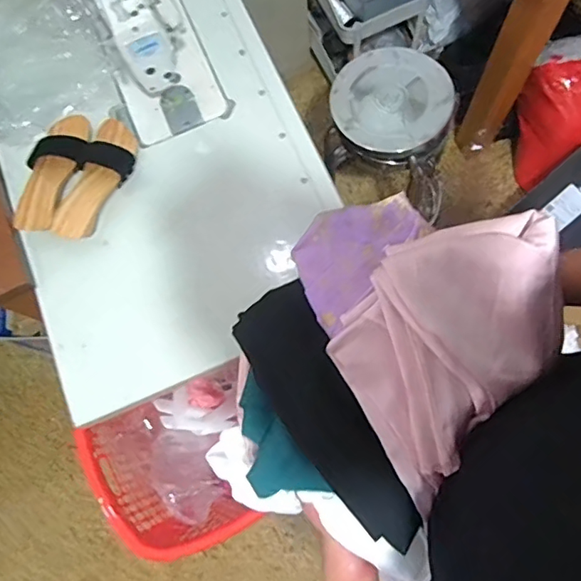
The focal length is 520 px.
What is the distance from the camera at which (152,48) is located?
2.615 feet

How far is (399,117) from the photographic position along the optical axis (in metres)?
1.14

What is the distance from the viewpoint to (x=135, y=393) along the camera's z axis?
0.83 meters

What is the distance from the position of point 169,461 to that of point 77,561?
0.61 metres

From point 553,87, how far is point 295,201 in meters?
0.93

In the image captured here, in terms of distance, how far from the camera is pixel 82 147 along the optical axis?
2.975 feet

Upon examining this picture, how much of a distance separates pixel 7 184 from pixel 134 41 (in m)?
0.36

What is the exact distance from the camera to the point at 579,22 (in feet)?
5.25

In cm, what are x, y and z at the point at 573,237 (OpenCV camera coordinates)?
(79.2, -14.8, 144.6)

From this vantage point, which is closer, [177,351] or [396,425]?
[396,425]

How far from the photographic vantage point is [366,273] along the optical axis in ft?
1.60

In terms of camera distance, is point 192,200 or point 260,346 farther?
point 192,200

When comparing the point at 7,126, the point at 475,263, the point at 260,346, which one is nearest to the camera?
the point at 475,263

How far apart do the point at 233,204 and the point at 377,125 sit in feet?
1.42

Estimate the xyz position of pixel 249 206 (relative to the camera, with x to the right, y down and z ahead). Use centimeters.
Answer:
(-7.2, -14.6, 90.2)

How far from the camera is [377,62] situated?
111.0cm

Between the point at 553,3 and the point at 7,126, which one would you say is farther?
the point at 553,3

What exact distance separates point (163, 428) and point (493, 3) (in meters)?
1.59

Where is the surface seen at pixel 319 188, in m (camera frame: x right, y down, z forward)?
(0.050, -0.177, 0.895)

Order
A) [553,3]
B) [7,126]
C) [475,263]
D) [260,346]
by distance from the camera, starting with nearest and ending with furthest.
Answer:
[475,263], [260,346], [7,126], [553,3]

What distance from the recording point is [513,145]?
5.193 feet

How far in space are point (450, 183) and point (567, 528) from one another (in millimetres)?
1203

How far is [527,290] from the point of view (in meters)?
0.45
